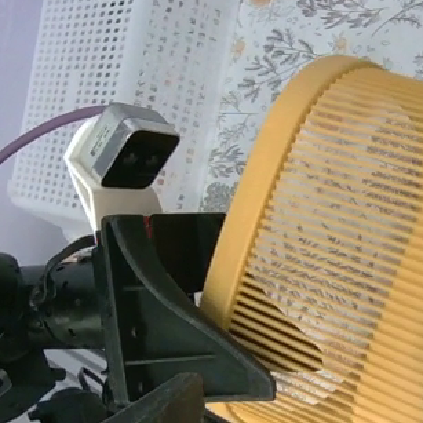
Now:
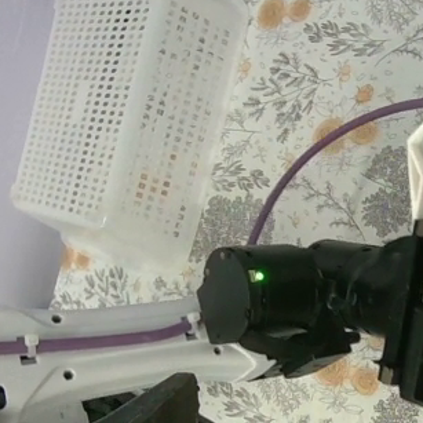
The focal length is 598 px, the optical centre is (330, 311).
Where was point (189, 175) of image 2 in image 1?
[186, 163]
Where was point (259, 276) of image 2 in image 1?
moved
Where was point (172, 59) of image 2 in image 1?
[162, 42]
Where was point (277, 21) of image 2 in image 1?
out of view
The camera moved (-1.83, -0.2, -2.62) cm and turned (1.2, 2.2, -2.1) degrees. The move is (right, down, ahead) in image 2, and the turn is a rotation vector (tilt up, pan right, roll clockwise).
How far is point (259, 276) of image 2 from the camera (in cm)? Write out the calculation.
In image 1: it moved, so can't triangulate
Depth ~ 32.8 cm
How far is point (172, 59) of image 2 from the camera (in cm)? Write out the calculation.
In image 1: (162, 42)
Lens distortion: small
With the camera's turn undone = (162, 42) rotated by (-1.2, -2.2, 2.1) degrees = (148, 48)
Parallax in x = 148 - 172 = -24 px
Pixels from centre = 148 - 330 = -182 px
Depth = (focal length * move right - pixels from centre * move ahead) / parallax = (598 * (-1.83) - (-182) * (-2.62)) / (-24) = (-1094.34 - 476.84) / (-24) = -1571.18 / (-24) = 65.5 cm
